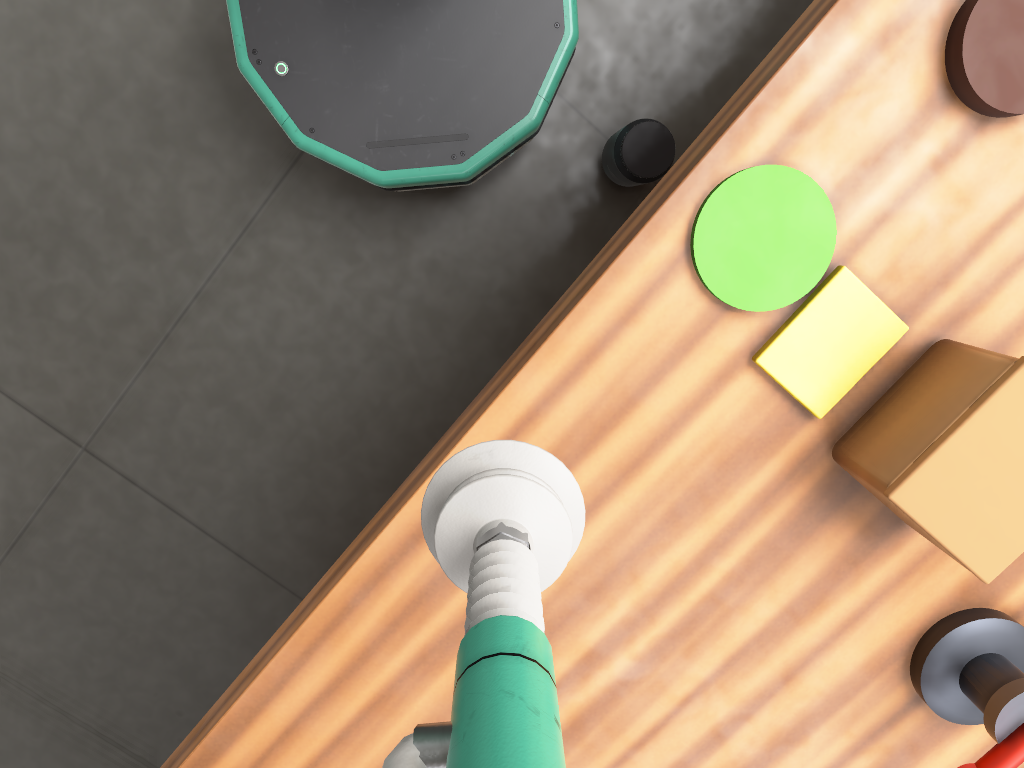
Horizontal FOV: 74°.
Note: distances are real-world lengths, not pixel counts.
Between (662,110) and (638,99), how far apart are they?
52mm

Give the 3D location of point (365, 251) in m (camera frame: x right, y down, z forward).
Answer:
(-0.297, -0.269, 1.388)

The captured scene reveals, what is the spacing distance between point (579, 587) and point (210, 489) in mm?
1197

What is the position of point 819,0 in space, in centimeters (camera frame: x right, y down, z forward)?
(22.4, -28.0, 49.9)

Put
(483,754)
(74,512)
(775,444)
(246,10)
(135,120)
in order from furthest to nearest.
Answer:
(74,512) → (135,120) → (246,10) → (775,444) → (483,754)

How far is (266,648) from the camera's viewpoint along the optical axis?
61.4 centimetres

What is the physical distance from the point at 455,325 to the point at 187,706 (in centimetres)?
112.5

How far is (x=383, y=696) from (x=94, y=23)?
1350 mm

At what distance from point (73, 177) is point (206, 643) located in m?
1.050

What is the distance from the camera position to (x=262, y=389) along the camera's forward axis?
1451 millimetres

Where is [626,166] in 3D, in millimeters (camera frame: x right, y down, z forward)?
(199, -378, 1189)

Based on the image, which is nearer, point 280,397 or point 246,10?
point 246,10

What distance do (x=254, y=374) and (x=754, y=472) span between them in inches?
46.27

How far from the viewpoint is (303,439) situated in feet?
4.855

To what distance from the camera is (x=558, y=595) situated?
546 millimetres

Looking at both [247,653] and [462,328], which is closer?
[462,328]

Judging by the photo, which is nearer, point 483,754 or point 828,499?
point 483,754

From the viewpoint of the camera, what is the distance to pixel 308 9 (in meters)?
1.054

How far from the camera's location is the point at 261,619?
1.581 meters

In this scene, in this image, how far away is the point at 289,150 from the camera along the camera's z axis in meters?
1.338

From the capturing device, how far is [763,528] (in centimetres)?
53.7

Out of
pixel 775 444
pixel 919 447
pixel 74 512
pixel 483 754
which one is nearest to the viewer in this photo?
pixel 483 754

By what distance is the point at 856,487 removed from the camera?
1.741 ft
